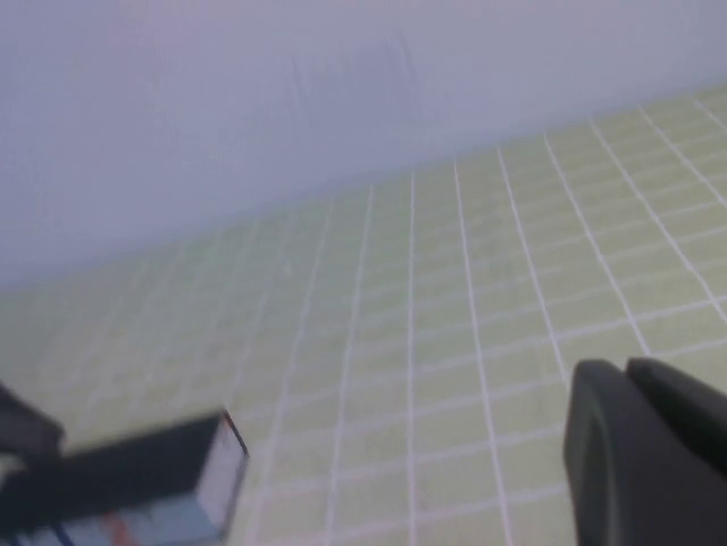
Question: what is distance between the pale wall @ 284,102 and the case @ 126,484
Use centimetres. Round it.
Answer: 47 centimetres

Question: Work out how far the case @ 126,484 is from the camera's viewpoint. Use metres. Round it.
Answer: 0.42 metres

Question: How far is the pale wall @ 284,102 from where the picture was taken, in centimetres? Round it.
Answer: 76 centimetres

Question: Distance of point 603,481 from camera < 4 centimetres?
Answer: no

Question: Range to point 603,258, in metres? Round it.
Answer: 0.52 metres

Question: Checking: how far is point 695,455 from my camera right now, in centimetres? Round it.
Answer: 9 centimetres

